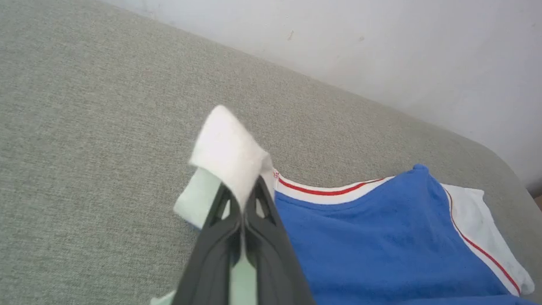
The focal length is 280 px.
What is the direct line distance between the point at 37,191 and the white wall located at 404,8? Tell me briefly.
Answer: Around 58.0 centimeters, point to point.
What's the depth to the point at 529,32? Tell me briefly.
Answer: I'd say 54.7 centimeters.
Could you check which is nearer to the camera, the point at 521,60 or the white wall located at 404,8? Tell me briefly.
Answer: Going with the white wall located at 404,8.
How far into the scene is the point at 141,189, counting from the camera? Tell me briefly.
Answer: It's about 20.3 centimeters away.
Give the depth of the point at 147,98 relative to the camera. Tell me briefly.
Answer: It's roughly 26.0 centimeters from the lens.
